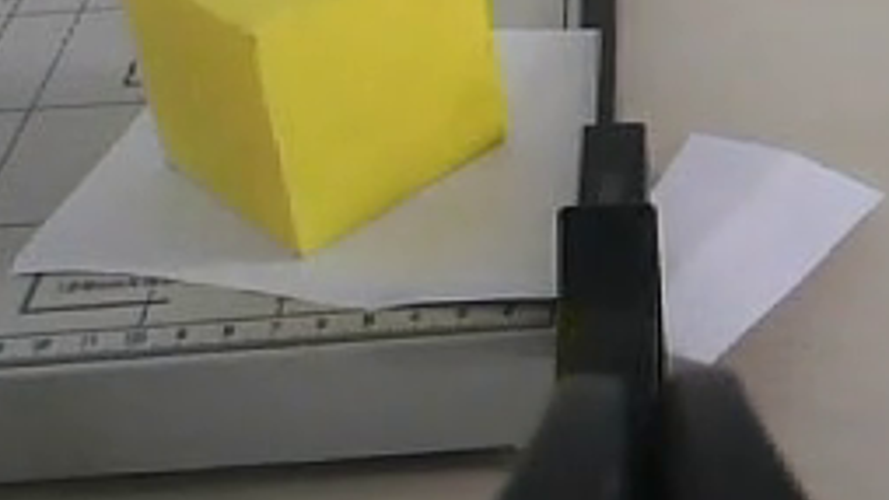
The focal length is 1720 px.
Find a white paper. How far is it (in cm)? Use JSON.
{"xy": [757, 215], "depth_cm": 42.4}
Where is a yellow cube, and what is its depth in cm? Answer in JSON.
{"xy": [306, 12], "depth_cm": 37.9}
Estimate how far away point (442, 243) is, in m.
0.400
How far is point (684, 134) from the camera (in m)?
0.494
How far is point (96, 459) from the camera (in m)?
0.385
